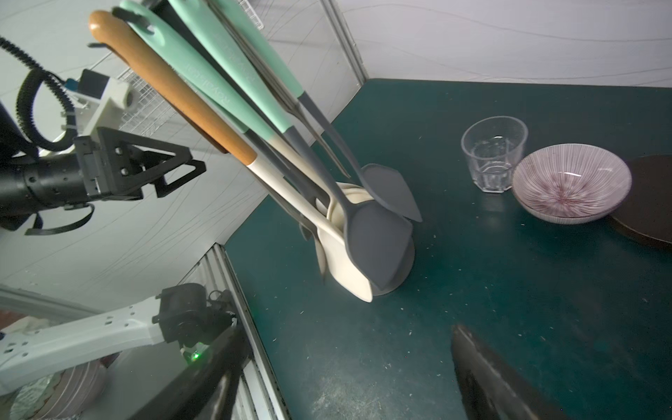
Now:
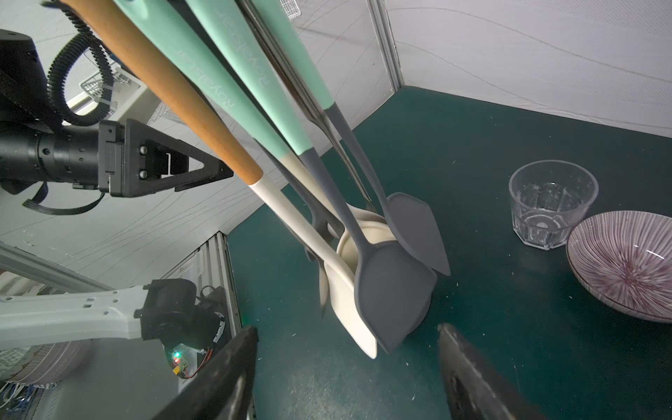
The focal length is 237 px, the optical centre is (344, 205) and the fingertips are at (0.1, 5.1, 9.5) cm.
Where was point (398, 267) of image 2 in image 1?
[378, 220]
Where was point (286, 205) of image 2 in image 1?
[277, 179]
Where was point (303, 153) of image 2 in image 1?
[287, 132]
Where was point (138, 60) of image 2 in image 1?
[157, 76]
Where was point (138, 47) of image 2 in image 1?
[157, 66]
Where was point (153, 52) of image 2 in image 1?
[166, 71]
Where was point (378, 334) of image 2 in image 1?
[370, 275]
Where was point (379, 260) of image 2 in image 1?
[362, 216]
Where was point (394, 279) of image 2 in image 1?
[376, 231]
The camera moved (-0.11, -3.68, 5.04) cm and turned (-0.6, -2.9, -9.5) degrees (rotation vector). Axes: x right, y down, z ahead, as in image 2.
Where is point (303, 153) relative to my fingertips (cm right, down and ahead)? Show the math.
Match in image 1: (287, 132)
Lens distortion: small
With the camera's turn undone = (287, 132) rotated by (0.6, 2.9, 9.5) degrees = (312, 123)
Disparity in y = 123 - 153 = -30 px
Pixels from centre = 123 - 205 = -82 px
Depth = (focal length * move down - pixels from centre * move ahead) / disparity = (237 * (-3.68) - (-82) * 5.04) / (-30) = (-872.16 - (-413.28)) / (-30) = -458.88 / (-30) = 15.3 cm
Right of the camera: about -2.6 cm
Down from the camera: about -3.1 cm
From the fingertips = (right, down, depth) - fingertips = (-2.6, -3.1, 15.3) - (0.1, 5.1, 9.5) = (-2.7, -8.2, 5.8) cm
Would the fingertips close on that exact spot? no
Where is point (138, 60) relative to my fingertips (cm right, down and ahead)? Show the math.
Match in image 1: (157, 76)
Lens distortion: small
With the camera's turn undone = (157, 76) rotated by (0.6, 2.9, 9.5) degrees = (198, 50)
Disparity in x = 198 - 138 = 60 px
Pixels from centre = 198 - 344 = -146 px
Depth = (focal length * move right - pixels from centre * move ahead) / disparity = (237 * (-0.11) - (-146) * 5.04) / 60 = (-26.07 - (-735.84)) / 60 = 709.77 / 60 = 11.8 cm
Right of the camera: about -10.3 cm
Down from the camera: about -6.7 cm
From the fingertips = (right, down, depth) - fingertips = (-10.3, -6.7, 11.8) - (0.1, 5.1, 9.5) = (-10.4, -11.8, 2.3) cm
Would the fingertips close on that exact spot? no
